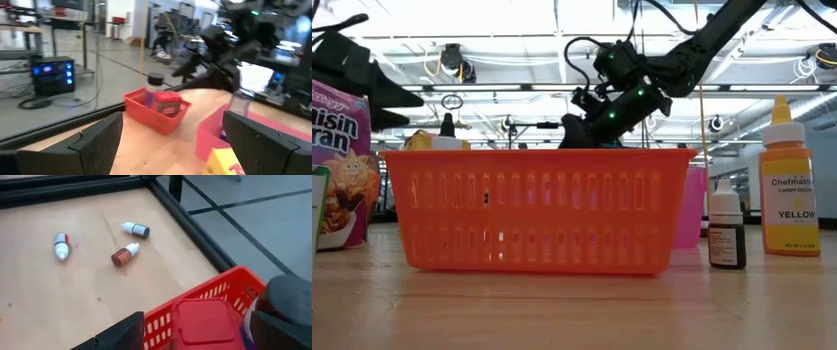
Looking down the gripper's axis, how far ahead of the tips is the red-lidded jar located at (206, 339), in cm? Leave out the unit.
2.5

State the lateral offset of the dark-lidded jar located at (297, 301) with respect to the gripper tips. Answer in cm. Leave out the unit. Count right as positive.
+6.8

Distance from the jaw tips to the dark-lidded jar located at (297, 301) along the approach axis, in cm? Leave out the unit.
2.6

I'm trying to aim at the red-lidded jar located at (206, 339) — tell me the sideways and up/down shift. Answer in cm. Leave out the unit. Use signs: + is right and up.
(+1.0, -3.0)

